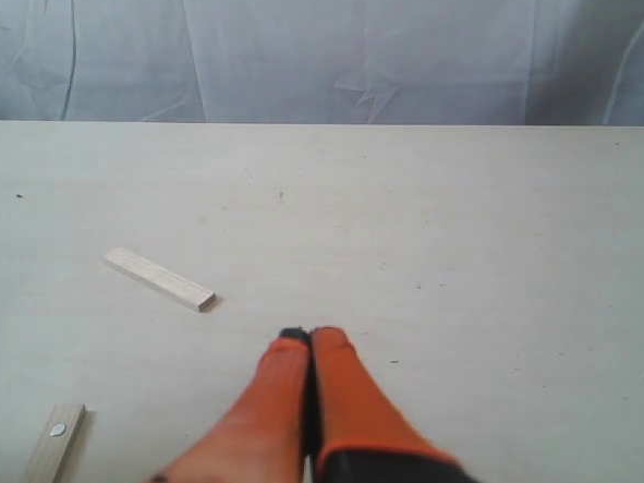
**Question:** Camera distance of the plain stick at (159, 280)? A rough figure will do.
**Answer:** approx. 41 centimeters

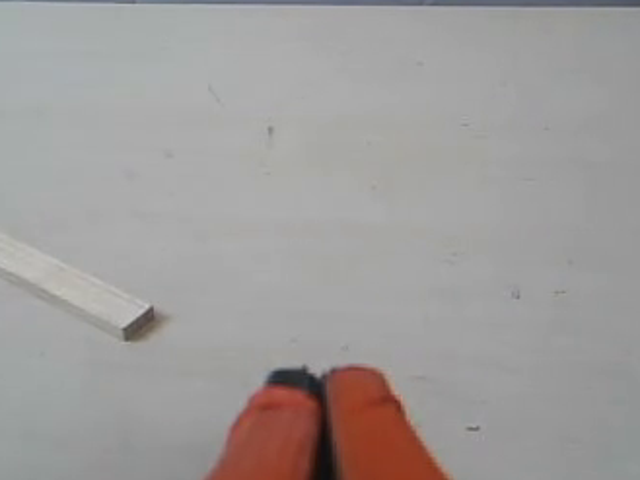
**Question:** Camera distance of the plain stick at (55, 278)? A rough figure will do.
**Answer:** approx. 42 centimeters

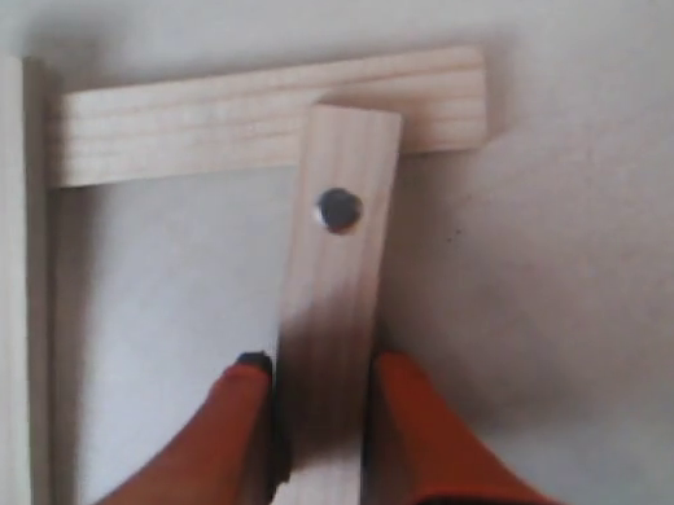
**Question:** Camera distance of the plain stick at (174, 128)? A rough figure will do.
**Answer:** approx. 12 centimeters

